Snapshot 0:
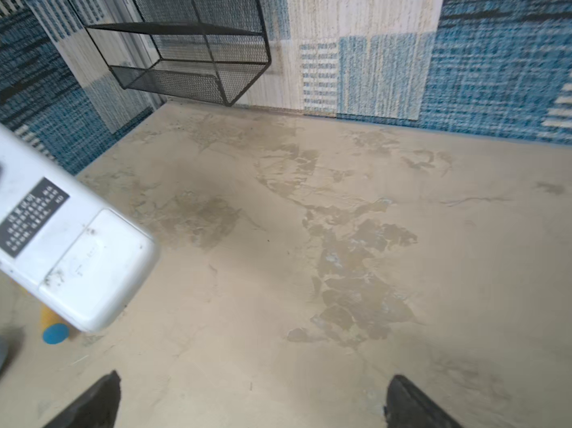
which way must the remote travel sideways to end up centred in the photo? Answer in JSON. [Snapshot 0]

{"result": "right"}

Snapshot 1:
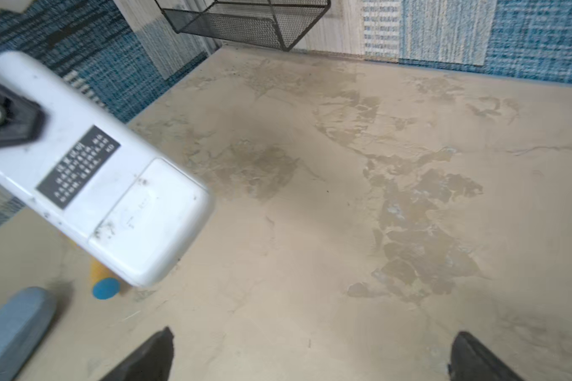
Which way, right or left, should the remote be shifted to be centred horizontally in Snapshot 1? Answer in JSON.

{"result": "right"}

